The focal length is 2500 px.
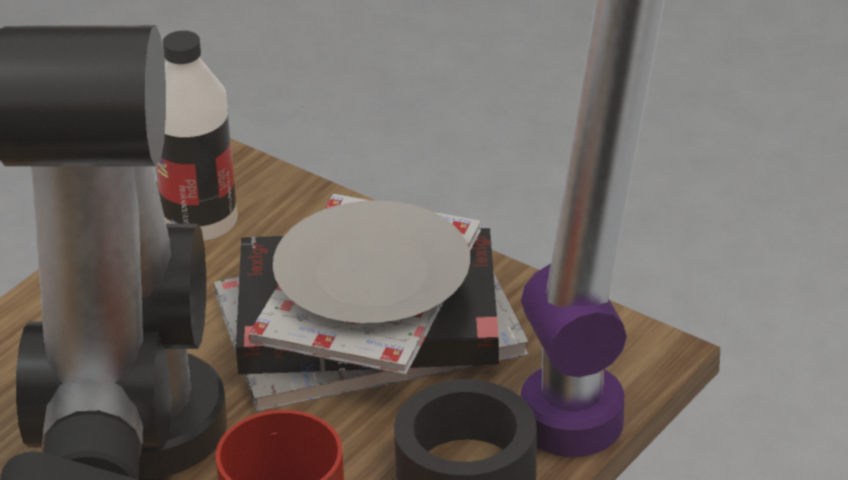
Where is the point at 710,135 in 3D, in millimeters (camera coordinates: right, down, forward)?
(380, -139, 3313)

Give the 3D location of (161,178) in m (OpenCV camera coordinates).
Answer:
(-0.217, -0.051, 2.065)

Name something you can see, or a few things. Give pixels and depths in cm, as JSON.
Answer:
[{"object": "plate", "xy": [371, 261], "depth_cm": 197.2}]

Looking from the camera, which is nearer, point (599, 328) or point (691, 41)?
point (599, 328)

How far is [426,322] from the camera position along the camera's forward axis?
191.7cm

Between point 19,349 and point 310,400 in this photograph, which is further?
point 310,400

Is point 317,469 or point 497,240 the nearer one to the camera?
point 317,469

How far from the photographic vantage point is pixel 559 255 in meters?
1.783

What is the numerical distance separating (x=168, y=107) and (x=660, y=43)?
157.9 centimetres

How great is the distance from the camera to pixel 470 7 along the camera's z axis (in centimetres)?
357.7

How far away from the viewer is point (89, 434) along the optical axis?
1717mm

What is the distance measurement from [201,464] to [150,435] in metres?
0.099

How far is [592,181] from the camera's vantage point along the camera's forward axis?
1.733 metres

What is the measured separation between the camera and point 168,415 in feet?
6.018

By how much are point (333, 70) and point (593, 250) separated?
172.8 centimetres

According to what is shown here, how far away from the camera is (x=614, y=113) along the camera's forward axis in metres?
1.700

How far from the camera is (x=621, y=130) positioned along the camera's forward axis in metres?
1.709

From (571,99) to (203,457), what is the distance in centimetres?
160.1
